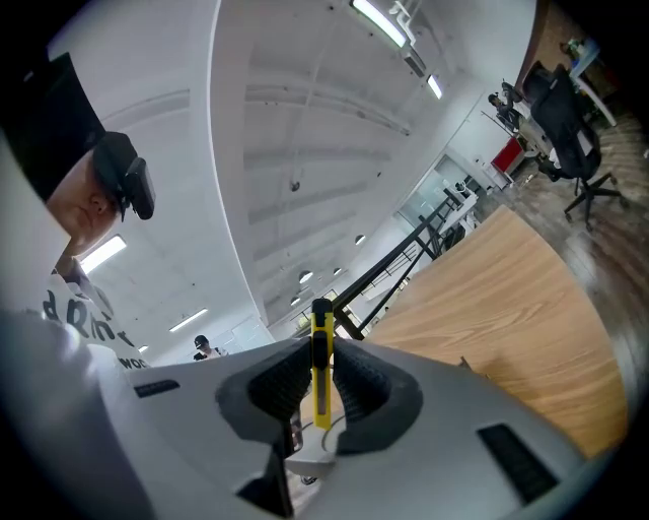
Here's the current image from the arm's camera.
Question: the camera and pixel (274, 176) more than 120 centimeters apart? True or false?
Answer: true

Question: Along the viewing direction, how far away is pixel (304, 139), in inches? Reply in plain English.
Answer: Pixel (304, 139) sits 92.9 inches from the camera.

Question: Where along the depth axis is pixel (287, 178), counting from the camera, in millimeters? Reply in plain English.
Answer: The range from the camera to pixel (287, 178) is 2895 millimeters.

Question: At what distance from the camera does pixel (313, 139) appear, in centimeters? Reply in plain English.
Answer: Pixel (313, 139) has a depth from the camera of 246.8 centimeters.

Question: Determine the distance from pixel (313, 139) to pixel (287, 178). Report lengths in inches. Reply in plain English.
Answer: A straight line from pixel (313, 139) to pixel (287, 178) would be 36.4 inches long.

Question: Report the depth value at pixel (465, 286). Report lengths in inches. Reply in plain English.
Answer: The distance between the lens and pixel (465, 286) is 15.5 inches.

